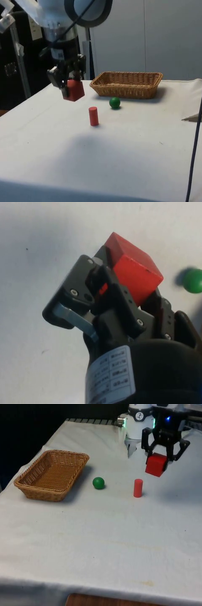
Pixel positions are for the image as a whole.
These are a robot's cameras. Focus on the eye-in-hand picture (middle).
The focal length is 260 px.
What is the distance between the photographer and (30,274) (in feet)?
1.283

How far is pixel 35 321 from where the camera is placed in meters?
0.450

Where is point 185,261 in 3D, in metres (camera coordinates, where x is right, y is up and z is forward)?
(0.145, 0.070, 0.446)

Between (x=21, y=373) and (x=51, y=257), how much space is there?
0.274m

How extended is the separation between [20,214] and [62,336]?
0.781ft

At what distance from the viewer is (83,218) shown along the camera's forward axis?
35.5 centimetres

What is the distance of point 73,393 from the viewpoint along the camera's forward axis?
2.026 ft

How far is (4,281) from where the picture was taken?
0.388 meters

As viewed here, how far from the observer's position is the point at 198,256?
446mm

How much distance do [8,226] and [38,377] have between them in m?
0.335

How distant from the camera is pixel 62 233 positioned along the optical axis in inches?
14.23

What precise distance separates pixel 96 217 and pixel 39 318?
20.0 centimetres

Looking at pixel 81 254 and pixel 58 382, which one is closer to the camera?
pixel 81 254

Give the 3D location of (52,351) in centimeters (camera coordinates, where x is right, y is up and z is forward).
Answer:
(-9.7, -9.8, 50.9)

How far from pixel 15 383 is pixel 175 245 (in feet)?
1.378

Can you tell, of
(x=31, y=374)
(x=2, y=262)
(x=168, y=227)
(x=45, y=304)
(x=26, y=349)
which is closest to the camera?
(x=2, y=262)

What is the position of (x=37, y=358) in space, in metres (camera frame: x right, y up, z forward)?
(-0.127, -0.111, 0.510)

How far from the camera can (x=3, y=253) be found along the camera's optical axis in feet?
1.182

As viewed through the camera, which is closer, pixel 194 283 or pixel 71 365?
pixel 194 283

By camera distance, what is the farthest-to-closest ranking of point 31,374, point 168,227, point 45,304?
point 31,374 > point 45,304 > point 168,227

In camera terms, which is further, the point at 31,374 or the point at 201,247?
the point at 31,374

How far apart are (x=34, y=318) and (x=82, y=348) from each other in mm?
128

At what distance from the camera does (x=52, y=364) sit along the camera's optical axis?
1.748 feet
